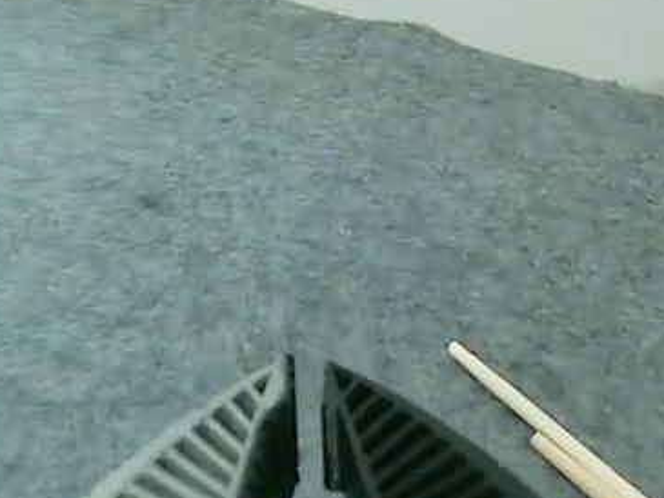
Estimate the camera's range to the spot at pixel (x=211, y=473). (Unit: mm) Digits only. 100
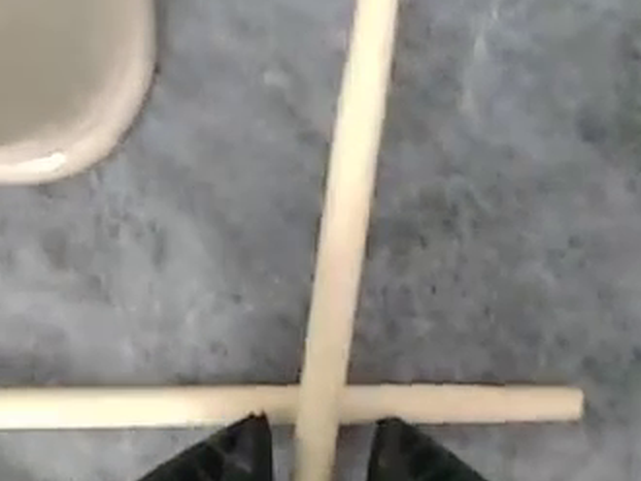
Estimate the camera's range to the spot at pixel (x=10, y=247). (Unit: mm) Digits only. 125
